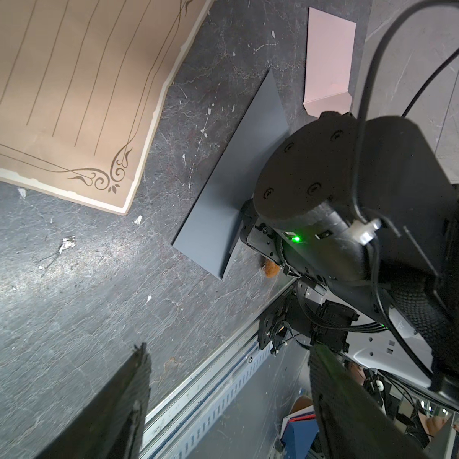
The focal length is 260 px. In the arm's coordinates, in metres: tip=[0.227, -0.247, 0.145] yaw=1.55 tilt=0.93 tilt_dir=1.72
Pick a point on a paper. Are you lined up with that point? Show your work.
Paper: pixel (18, 91)
Where the gripper would land if it went straight down: (71, 259)
Error right in the image ≈ -0.009 m
Error up in the image ≈ 0.093 m
Image right, in the arm's axes = (cos(yaw), sin(yaw)) = (cos(1.55), sin(1.55)) = (0.021, 1.000)
Image up, in the arm's axes = (-sin(yaw), cos(yaw)) = (-1.000, 0.021)
Move = error right · image right + error up · image up = -0.009 · (0.021, 1.000) + 0.093 · (-1.000, 0.021) = (-0.093, -0.007) m
Goal = tip + move = (0.227, -0.247) + (-0.093, -0.007) = (0.134, -0.254) m
Distance to move = √((-0.093)² + (-0.007)²) = 0.093 m
Lined up (within 0.02 m)? 0.093 ≥ 0.02, so no
